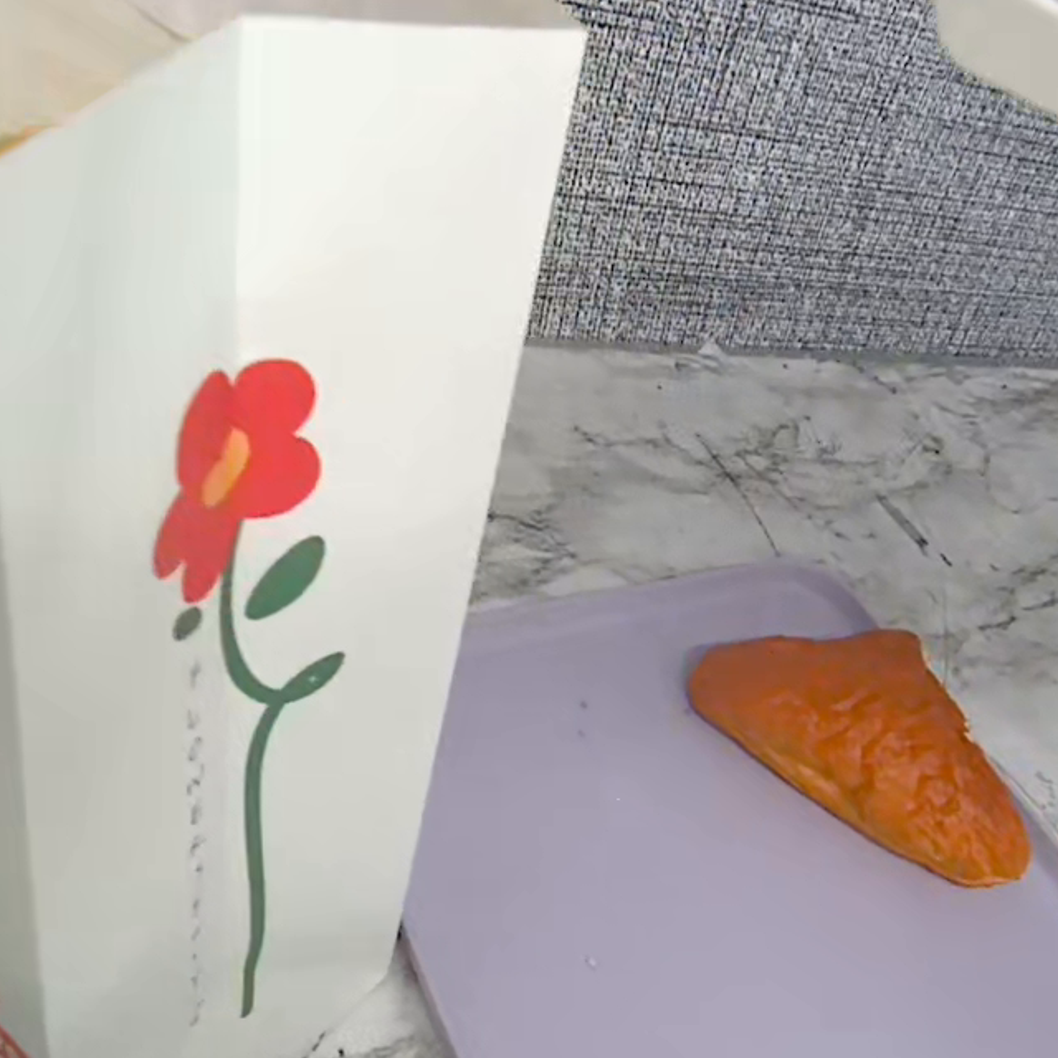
How long does the orange-brown triangular pastry measure from end to end? No need to be exact. 5 in
is the orange-brown triangular pastry over 4 in wide no
Where along the depth axis is the orange-brown triangular pastry, counting from the camera? No need to be exact. 17 in
Let me know the depth of the white paper bag. No need to be exact. 5 in
